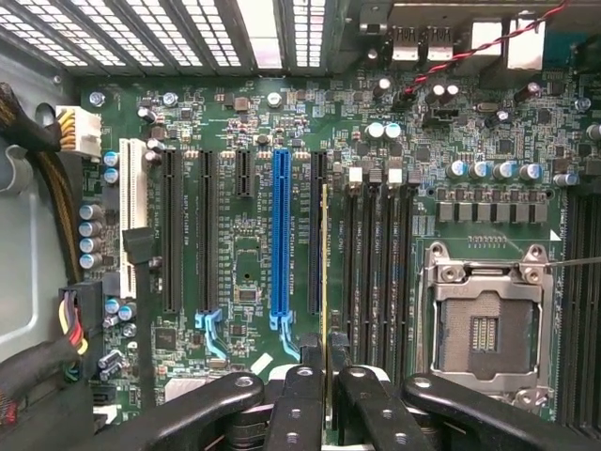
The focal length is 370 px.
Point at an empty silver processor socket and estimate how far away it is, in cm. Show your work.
Position in the image: (484, 320)
Opposite edges: (434, 324), (552, 327)
Apparent size = √((552 − 434)² + (327 − 324)²) = 118 px
Actual size ≈ 6.8 cm
Depth = focal length × actual size ÷ apparent size = 370 × 6.8 ÷ 118 = 21.3 cm
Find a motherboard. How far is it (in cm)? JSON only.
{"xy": [235, 272], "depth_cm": 21.2}
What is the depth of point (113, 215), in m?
0.211
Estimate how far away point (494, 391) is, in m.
0.207
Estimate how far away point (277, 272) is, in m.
0.200
